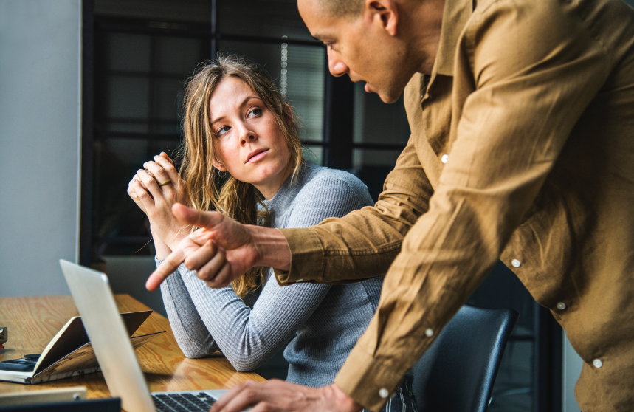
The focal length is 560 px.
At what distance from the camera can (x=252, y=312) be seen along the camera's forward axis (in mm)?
1181

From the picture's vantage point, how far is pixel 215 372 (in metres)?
1.17

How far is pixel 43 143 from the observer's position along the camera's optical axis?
2891 millimetres

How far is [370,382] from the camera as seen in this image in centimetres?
62

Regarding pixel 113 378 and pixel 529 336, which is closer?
pixel 113 378

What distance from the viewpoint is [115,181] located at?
9.36 ft

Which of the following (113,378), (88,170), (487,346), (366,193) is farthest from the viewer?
(88,170)

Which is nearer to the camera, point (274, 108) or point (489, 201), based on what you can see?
point (489, 201)

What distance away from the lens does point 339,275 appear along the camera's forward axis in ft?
3.04

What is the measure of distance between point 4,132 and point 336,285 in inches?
91.6

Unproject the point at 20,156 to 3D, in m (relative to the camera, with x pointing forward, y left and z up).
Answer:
(2.87, 1.51, 0.25)

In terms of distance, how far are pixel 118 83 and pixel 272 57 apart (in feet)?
2.66

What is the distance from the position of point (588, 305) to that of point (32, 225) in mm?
2791

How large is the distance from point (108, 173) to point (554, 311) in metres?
2.49

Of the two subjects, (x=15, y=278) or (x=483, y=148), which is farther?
(x=15, y=278)

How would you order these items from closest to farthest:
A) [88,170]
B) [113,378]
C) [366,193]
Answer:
[113,378]
[366,193]
[88,170]

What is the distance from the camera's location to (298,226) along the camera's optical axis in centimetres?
127

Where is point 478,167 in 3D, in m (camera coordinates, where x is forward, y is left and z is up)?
(0.62, -0.18, 0.04)

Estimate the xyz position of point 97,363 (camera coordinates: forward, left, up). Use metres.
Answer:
(1.08, 0.42, -0.30)

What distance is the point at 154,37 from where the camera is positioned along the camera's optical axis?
9.50 ft

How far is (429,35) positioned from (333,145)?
2272 mm

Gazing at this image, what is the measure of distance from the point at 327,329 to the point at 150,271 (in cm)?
190

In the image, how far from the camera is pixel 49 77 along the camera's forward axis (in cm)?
289
